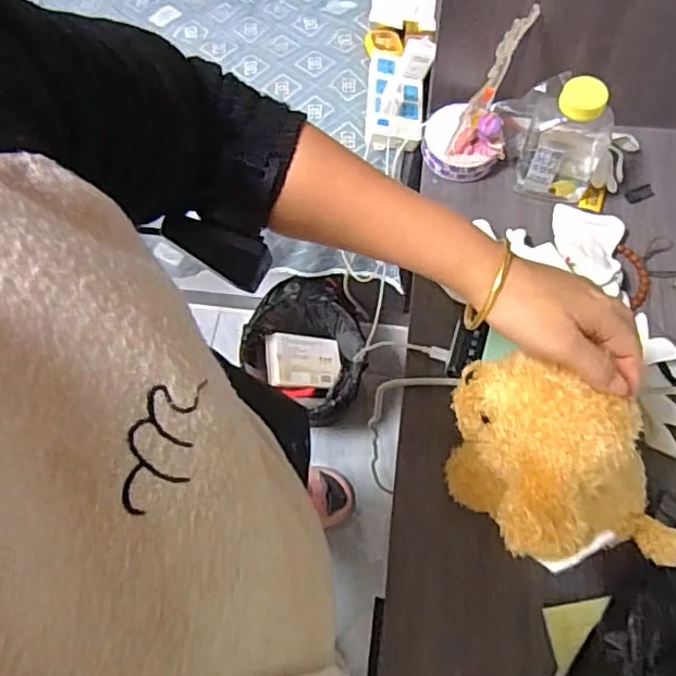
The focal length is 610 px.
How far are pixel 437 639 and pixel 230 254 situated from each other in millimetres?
395

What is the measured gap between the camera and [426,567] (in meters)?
0.58

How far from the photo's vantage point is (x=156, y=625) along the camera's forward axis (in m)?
0.20

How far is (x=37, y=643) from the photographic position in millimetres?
170

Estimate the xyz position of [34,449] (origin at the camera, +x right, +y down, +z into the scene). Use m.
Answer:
(-0.089, 0.030, 0.186)

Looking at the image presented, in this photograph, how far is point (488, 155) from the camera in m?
0.67

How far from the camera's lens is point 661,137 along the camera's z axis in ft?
2.36

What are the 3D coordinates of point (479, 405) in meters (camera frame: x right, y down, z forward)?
(0.098, 0.041, 0.441)

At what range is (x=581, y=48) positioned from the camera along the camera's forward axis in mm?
612

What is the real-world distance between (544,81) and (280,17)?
75.0cm

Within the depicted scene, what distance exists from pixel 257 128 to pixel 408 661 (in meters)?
0.46

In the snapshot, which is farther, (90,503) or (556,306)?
(556,306)

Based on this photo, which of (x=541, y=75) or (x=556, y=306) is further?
(x=541, y=75)

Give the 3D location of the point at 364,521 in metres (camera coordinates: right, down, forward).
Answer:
(0.054, 0.366, 1.369)

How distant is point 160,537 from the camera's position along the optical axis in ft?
0.69

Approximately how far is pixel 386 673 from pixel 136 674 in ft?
1.41

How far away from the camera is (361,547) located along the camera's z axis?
4.441ft

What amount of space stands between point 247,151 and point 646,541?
433mm

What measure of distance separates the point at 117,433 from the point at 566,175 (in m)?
0.58

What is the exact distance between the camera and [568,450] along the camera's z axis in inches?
15.68

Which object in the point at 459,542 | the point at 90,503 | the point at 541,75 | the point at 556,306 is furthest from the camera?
the point at 541,75

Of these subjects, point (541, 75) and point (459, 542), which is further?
point (541, 75)

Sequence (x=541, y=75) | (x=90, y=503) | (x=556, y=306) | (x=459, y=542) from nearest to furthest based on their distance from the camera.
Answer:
1. (x=90, y=503)
2. (x=556, y=306)
3. (x=459, y=542)
4. (x=541, y=75)
